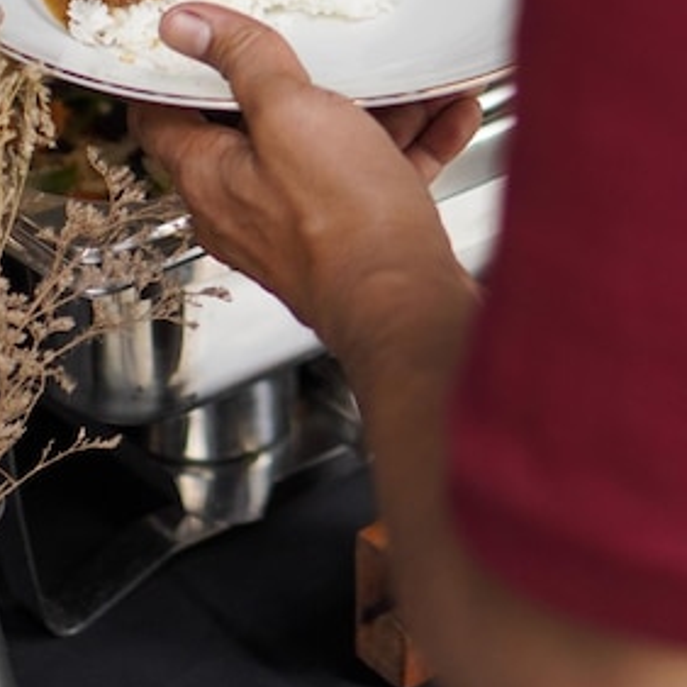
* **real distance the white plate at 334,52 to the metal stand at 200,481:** 0.25 m.
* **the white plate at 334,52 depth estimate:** 1.18 m.
